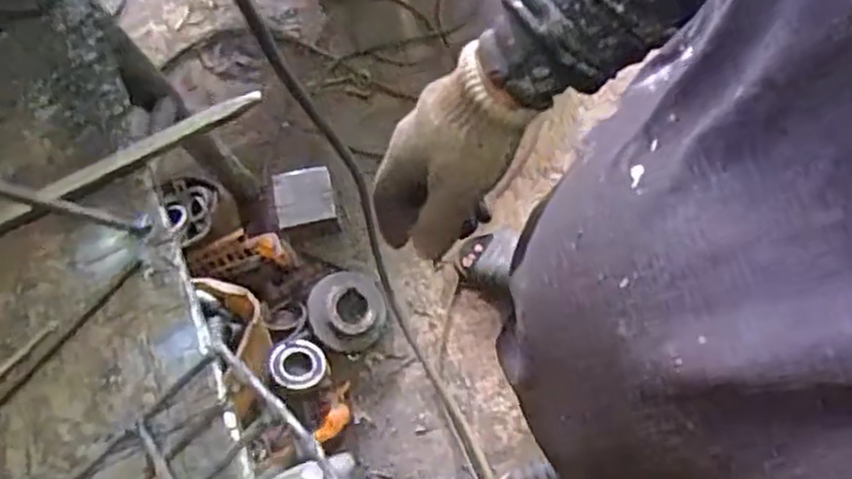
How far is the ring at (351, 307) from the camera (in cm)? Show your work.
Endpoints: (346, 270), (346, 354)
Actual size ≈ 14.4 cm
Size in pixels = 354 - 270 = 84 px
Focal length ≈ 710 px
Depth = focal length · actual size / size in pixels = 710 · 14.4 / 84 = 121.7 cm
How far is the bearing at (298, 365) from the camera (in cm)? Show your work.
Endpoints: (267, 365), (328, 365)
Actual size ≈ 10.3 cm
Size in pixels = 328 - 267 = 61 px
Depth = focal length · actual size / size in pixels = 710 · 10.3 / 61 = 119.9 cm
